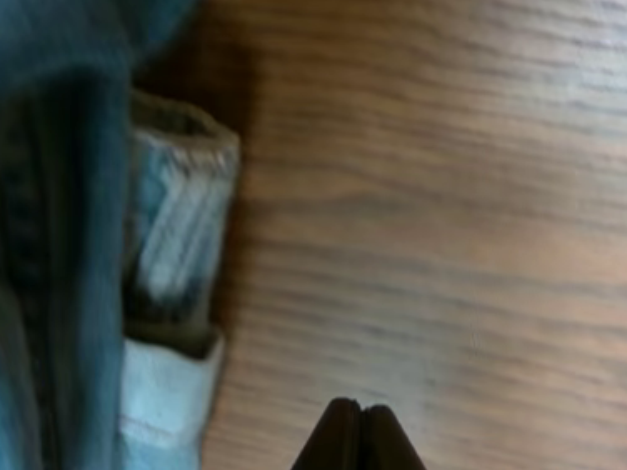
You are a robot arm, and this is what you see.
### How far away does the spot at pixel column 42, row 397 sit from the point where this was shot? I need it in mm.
114 millimetres

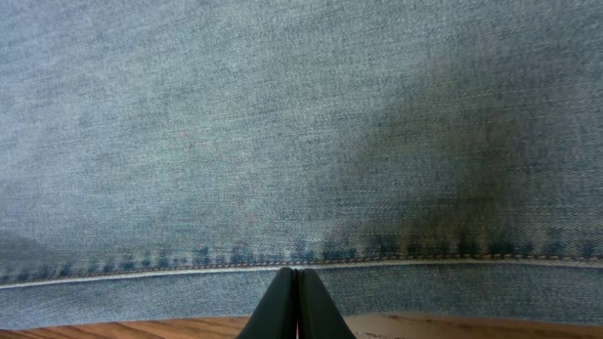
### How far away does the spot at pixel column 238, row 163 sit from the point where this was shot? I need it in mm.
129 millimetres

